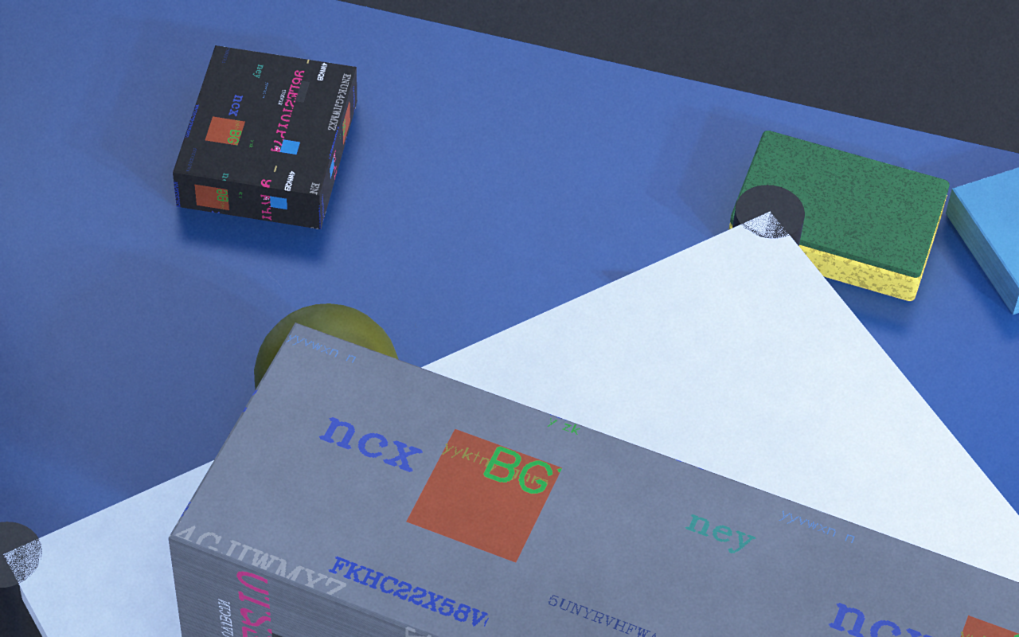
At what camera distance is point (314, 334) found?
2.097 ft

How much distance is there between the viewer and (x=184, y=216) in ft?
4.17

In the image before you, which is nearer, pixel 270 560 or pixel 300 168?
pixel 270 560

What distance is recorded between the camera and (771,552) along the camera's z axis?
0.60 metres

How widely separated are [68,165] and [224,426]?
18.0 centimetres

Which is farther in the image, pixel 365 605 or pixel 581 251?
pixel 581 251

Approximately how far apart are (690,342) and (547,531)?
0.14 metres

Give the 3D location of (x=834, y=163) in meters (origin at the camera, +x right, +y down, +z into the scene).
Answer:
(0.161, -0.076, 1.274)

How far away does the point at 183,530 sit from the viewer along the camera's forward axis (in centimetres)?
60.4

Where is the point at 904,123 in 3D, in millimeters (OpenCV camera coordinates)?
(334, -165, 2180)

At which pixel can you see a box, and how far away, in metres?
(266, 137), 1.269 metres

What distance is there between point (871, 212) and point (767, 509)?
660 millimetres

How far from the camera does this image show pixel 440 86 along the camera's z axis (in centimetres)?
133.0

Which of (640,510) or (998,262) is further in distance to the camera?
(998,262)

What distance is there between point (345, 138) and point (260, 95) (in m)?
0.05

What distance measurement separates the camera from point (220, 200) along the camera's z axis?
126.5 centimetres

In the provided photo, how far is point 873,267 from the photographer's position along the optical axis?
4.081 ft

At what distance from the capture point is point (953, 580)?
60.2 cm
